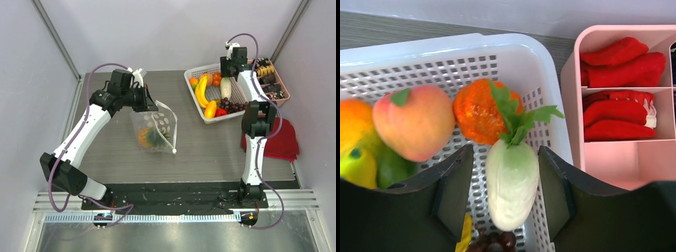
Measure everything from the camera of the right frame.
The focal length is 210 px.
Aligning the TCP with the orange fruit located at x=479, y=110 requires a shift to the left.
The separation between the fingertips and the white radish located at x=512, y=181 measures 5.8 cm.
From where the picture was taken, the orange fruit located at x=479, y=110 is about 20.5 cm away.
